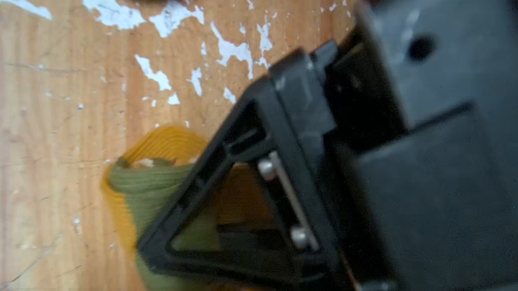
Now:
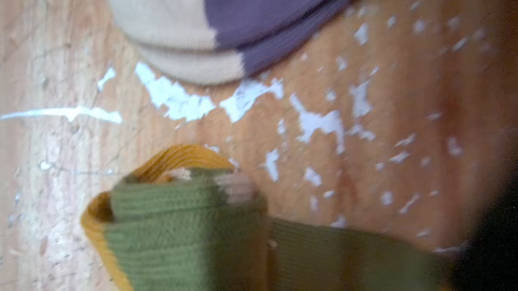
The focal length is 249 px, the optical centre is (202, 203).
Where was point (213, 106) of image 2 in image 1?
[143, 19]
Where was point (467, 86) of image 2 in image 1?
[338, 41]
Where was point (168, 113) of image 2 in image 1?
[100, 19]
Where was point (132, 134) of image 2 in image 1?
[63, 33]
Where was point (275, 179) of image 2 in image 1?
[199, 94]
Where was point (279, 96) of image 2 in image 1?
[201, 21]
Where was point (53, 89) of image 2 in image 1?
out of view
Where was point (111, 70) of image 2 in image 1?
out of view
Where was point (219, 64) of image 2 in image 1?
out of view
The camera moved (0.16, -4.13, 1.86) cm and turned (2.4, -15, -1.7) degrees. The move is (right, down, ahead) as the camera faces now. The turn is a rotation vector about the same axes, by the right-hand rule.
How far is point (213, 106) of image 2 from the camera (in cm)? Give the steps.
Same point in image 1: (143, 19)
Lens distortion: small, but non-square pixels can throw off triangulation
Depth ~ 11.8 cm
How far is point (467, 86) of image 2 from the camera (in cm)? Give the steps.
Same point in image 1: (338, 41)
Lens distortion: small, but non-square pixels can throw off triangulation
Depth ~ 13.8 cm
